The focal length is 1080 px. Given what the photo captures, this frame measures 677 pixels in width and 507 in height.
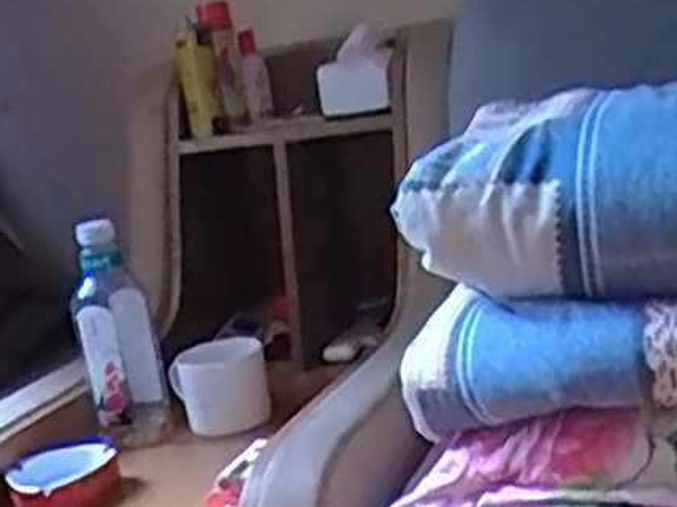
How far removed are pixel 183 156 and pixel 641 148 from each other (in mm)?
819

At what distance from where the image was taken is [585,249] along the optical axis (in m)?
0.707

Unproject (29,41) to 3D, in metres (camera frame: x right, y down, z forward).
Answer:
(-0.480, -0.329, 1.689)

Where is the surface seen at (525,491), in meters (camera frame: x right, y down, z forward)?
(0.128, 0.163, 0.738)

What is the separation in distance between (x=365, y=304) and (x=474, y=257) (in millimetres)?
615

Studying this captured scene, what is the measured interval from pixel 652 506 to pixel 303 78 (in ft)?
2.834

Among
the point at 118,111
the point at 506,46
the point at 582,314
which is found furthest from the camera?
the point at 118,111

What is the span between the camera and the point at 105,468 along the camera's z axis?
3.651 feet

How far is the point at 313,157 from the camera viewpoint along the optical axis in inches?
52.87

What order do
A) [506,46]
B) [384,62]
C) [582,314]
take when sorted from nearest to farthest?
[582,314] < [506,46] < [384,62]

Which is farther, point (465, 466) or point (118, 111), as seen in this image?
point (118, 111)

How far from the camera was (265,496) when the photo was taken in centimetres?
91.3

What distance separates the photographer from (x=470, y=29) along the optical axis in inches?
48.71

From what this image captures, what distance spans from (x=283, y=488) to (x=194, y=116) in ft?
2.170

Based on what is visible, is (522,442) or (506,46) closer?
(522,442)

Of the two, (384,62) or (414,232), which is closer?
(414,232)

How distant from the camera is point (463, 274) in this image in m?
0.744

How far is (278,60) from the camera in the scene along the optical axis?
4.807 feet

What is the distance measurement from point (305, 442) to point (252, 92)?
26.22 inches

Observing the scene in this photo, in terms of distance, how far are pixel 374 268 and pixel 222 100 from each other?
311 mm

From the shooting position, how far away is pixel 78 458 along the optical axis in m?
1.093

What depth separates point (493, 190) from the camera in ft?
2.345

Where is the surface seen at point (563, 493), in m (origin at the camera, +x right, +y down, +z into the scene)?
(0.151, 0.161, 0.721)
